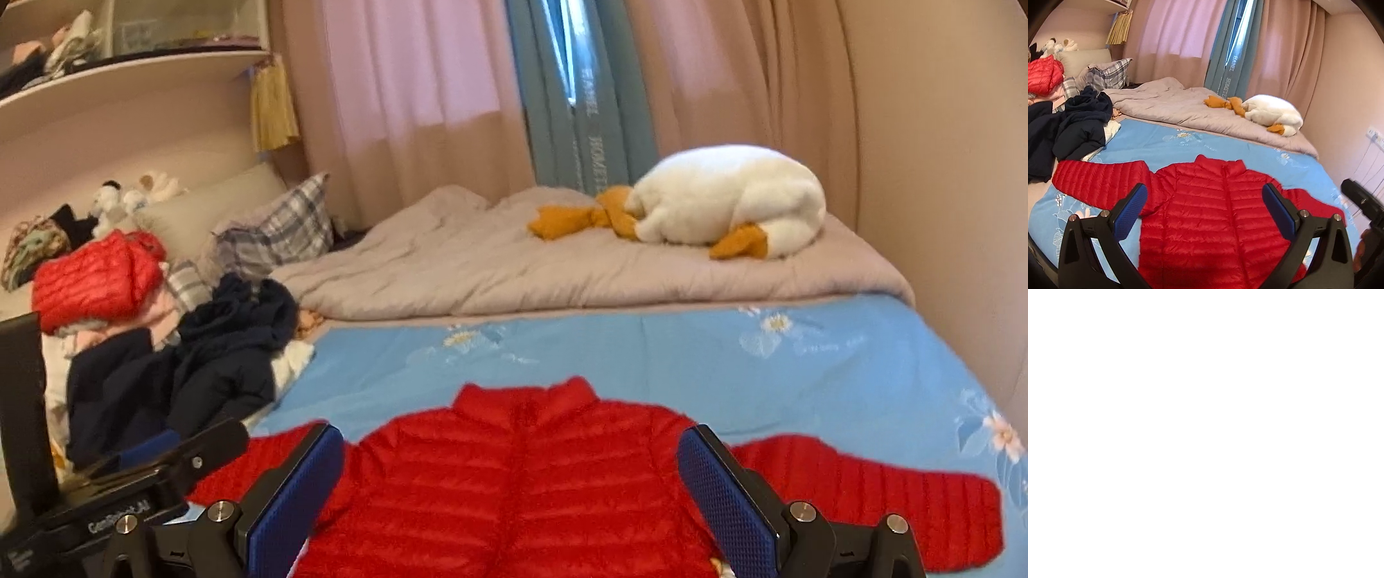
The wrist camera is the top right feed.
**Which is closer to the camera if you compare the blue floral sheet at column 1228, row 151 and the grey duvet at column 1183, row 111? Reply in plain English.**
Between the blue floral sheet at column 1228, row 151 and the grey duvet at column 1183, row 111, the one more in the foreground is the blue floral sheet.

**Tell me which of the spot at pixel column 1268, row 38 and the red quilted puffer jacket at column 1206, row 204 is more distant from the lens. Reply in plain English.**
Seen from the camera, of the spot at pixel column 1268, row 38 and the red quilted puffer jacket at column 1206, row 204 the further one is the spot at pixel column 1268, row 38.

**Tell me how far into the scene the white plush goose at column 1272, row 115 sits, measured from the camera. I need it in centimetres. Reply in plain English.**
The distance between the lens and the white plush goose at column 1272, row 115 is 81.6 centimeters.

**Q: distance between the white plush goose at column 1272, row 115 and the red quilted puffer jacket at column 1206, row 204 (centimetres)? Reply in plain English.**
distance from the white plush goose at column 1272, row 115 to the red quilted puffer jacket at column 1206, row 204 is roughly 73.8 centimeters

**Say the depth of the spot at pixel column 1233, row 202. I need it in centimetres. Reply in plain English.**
The z-distance from the camera to the spot at pixel column 1233, row 202 is 36.6 centimeters.

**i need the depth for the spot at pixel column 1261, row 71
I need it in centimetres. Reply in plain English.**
The spot at pixel column 1261, row 71 lies at roughly 118.8 centimeters from the camera.

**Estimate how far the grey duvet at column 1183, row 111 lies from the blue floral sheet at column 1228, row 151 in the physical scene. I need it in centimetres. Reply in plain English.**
The blue floral sheet at column 1228, row 151 and the grey duvet at column 1183, row 111 are 35.7 centimeters apart.

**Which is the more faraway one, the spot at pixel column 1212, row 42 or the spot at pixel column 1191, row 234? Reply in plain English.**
Of the two, the spot at pixel column 1212, row 42 and the spot at pixel column 1191, row 234, the farther is the spot at pixel column 1212, row 42.

